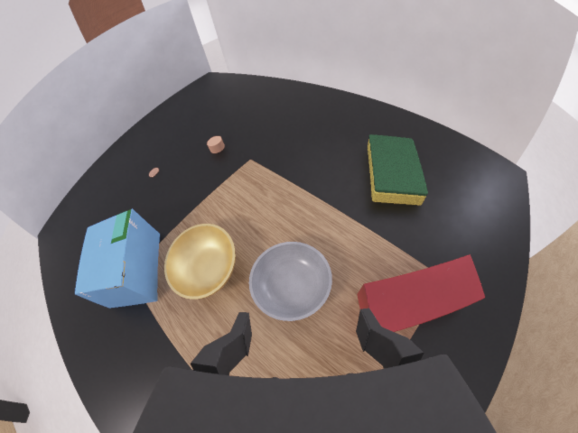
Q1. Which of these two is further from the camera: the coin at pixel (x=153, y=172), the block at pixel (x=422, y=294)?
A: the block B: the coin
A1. B: the coin

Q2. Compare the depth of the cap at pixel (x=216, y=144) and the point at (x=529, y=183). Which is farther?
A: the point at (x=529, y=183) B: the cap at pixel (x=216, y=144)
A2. A: the point at (x=529, y=183)

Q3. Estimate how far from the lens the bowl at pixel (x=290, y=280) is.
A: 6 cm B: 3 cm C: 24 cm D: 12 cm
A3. C: 24 cm

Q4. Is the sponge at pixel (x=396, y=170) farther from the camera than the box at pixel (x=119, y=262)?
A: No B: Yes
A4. B: Yes

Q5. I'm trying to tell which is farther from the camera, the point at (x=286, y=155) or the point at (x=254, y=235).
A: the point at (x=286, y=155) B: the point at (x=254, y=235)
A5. A: the point at (x=286, y=155)

